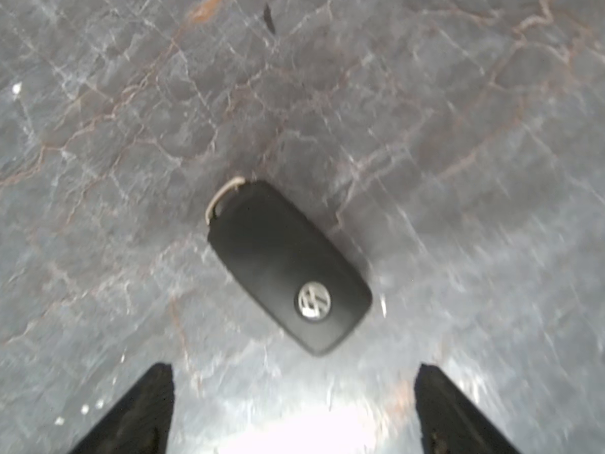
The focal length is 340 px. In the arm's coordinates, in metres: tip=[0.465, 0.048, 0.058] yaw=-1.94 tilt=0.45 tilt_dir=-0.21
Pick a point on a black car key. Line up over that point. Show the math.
Black car key: pixel (288, 264)
Going straight down, the gripper lands at: (306, 333)
Offset right in the picture ≈ -0.007 m
Offset up in the picture ≈ 0.023 m
Picture right, in the arm's axes = (cos(yaw), sin(yaw)) = (cos(-1.94), sin(-1.94)) = (-0.361, -0.933)
Picture up, in the arm's axes = (-sin(yaw), cos(yaw)) = (0.933, -0.361)
Move = offset right × picture right + offset up × picture up = -0.007 × (-0.361, -0.933) + 0.023 × (0.933, -0.361) = (0.024, -0.002) m
Target = tip + move = (0.465, 0.048) + (0.024, -0.002) = (0.489, 0.046) m
Length of the move = √(0.024² + (-0.002)²) = 0.024 m
Already lined up (within 0.02 m)? 0.024 ≥ 0.02, so no
